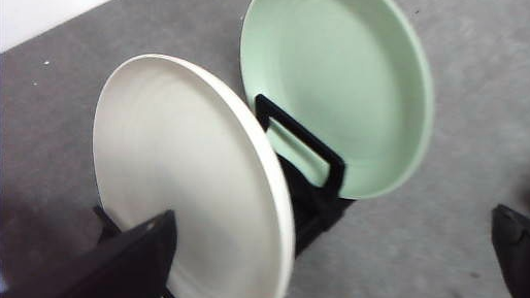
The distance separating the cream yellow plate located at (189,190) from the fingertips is 235 millimetres.
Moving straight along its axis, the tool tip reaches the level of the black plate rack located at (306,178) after 267 millimetres.
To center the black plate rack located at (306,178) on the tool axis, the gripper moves 26 millimetres to the left and 120 millimetres down.
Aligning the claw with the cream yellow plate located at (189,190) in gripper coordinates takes 106 millimetres to the left and 90 millimetres down.
